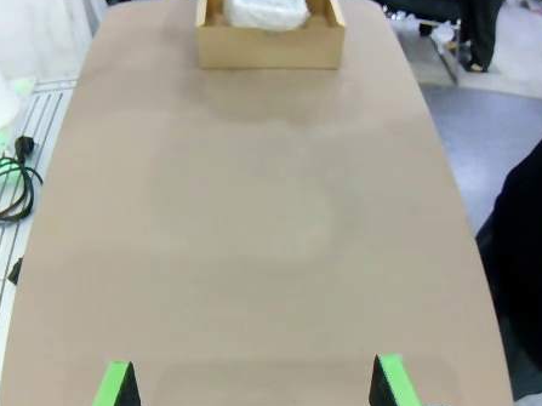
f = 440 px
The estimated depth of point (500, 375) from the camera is four hundred forty-five millimetres.
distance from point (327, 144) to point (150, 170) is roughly two hundred fifty-five millimetres
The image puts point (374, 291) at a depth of five hundred four millimetres.
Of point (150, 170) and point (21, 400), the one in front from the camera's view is point (21, 400).
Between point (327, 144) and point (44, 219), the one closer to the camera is point (44, 219).
